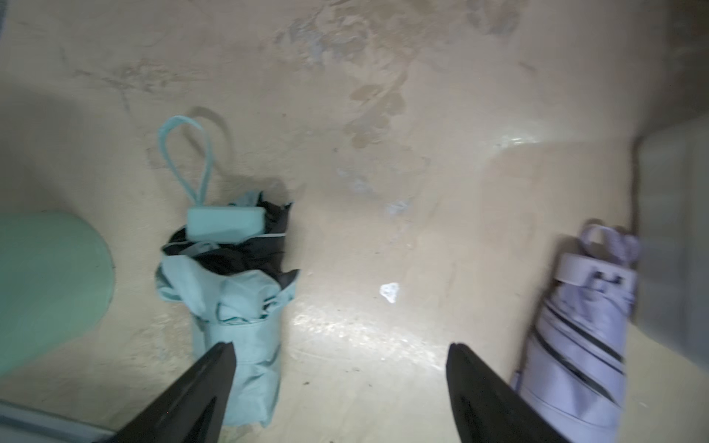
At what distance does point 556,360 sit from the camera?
0.634ft

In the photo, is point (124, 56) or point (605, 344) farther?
point (124, 56)

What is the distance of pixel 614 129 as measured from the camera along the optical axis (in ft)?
0.728

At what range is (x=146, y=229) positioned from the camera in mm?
209

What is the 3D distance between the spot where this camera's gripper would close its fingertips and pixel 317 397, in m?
0.160

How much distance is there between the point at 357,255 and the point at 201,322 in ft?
0.399

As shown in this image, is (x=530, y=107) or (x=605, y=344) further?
(x=530, y=107)

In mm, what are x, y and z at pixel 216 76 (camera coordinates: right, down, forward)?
(-106, -109, 208)

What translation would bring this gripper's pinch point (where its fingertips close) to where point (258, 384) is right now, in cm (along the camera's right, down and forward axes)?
(-5.9, 6.0, 7.7)

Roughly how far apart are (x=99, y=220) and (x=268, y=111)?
0.166 metres

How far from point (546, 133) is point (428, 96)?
0.111 meters

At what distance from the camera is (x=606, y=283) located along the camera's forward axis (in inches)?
7.45

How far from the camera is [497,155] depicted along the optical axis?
0.219 metres

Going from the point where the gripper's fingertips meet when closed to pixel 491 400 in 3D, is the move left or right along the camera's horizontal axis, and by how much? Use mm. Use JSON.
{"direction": "right", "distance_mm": 42}

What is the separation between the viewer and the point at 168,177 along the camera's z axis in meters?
0.208

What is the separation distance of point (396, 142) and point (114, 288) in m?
0.267

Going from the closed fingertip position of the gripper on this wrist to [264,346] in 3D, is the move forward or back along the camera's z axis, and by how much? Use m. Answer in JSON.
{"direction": "forward", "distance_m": 0.076}

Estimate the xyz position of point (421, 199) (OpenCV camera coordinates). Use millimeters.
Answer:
(68, -13, 217)

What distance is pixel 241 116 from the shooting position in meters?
0.209

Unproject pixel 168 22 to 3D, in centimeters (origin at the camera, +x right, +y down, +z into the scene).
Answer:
(-14.6, -15.0, 20.5)

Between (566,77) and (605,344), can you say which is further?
(566,77)

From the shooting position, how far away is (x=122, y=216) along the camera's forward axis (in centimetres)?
20.8

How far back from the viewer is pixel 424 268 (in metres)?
0.218

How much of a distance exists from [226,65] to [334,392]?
28.0cm

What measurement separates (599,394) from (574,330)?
42 mm
